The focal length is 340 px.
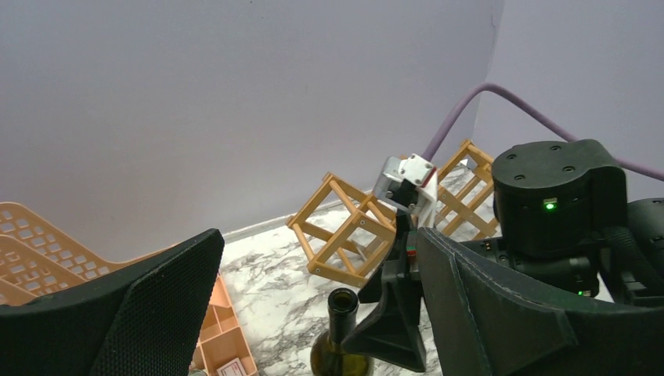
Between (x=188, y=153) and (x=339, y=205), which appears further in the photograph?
(x=339, y=205)

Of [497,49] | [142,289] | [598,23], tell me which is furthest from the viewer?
[497,49]

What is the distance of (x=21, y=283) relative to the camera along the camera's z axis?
0.48 m

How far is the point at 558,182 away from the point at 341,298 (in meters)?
0.21

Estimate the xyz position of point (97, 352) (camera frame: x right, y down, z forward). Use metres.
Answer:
(-0.049, 0.033, 0.069)

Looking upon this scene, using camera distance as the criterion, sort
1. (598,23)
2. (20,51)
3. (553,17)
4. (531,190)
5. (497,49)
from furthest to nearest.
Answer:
1. (497,49)
2. (553,17)
3. (598,23)
4. (20,51)
5. (531,190)

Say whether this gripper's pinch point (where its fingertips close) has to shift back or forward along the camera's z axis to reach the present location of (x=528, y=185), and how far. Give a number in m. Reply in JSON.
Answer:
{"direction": "forward", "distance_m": 0.055}

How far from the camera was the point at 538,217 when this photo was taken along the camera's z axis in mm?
210

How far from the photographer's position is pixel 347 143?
0.85 metres

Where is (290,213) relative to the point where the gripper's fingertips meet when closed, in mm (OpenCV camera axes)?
(-109, 37, 743)

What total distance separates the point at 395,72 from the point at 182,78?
470mm

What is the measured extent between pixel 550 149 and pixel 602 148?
0.03 metres

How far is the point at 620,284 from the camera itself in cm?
21.4

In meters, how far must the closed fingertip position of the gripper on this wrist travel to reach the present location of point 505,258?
0.17

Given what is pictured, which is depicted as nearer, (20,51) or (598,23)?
(20,51)

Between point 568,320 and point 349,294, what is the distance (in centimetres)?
28.5

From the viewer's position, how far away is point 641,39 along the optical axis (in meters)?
0.61

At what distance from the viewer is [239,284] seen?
704 millimetres

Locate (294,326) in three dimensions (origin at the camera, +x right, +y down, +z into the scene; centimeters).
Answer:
(-7.4, 24.7, 62.5)

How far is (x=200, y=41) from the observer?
0.59m

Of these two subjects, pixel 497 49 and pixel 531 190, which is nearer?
pixel 531 190

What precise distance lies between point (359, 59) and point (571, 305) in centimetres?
74.7

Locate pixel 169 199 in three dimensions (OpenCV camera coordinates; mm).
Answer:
(-354, 15, 721)

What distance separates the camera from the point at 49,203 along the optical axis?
623 mm

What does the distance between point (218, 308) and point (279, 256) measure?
19.8 cm

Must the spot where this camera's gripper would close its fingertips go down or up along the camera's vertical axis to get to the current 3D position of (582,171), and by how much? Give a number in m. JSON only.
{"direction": "up", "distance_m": 0.031}

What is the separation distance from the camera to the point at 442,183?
0.98 meters
